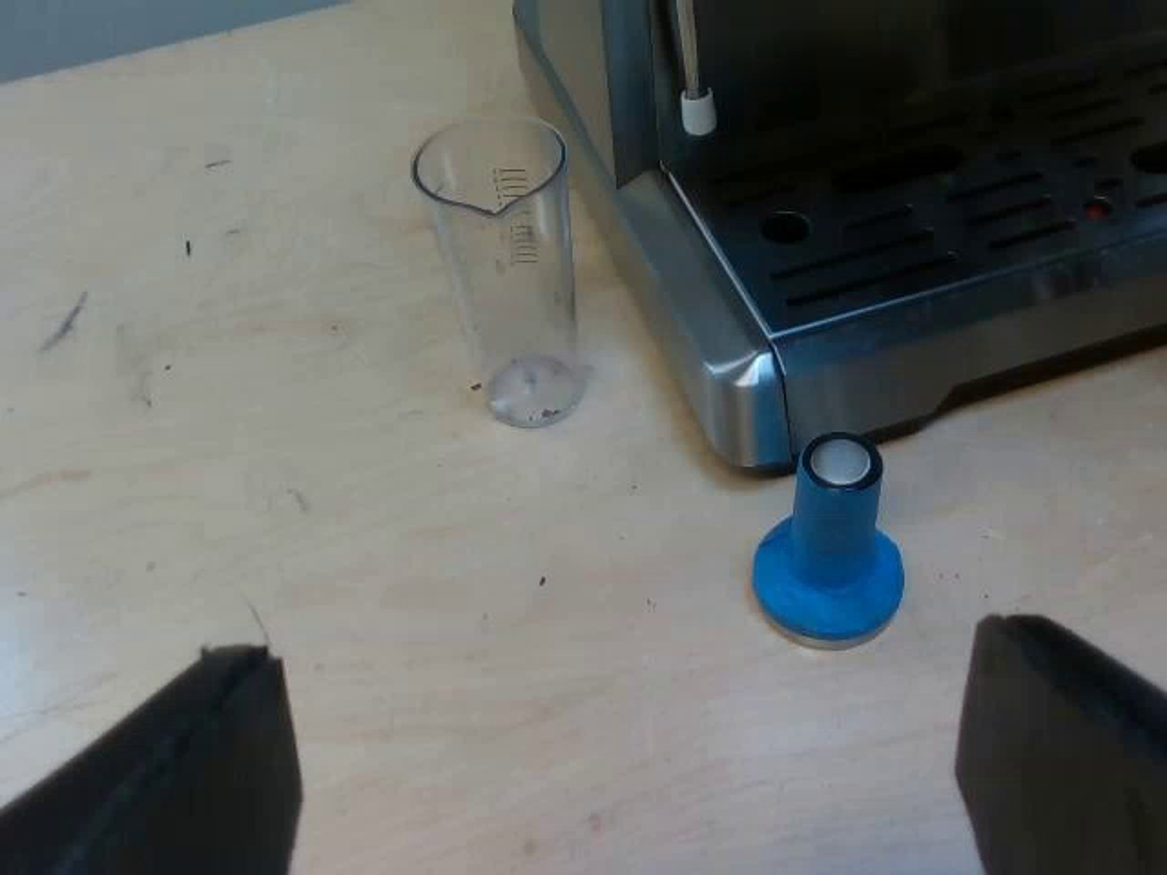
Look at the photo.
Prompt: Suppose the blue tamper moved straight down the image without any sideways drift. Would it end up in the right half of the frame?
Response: yes

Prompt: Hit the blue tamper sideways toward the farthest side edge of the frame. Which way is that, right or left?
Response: left

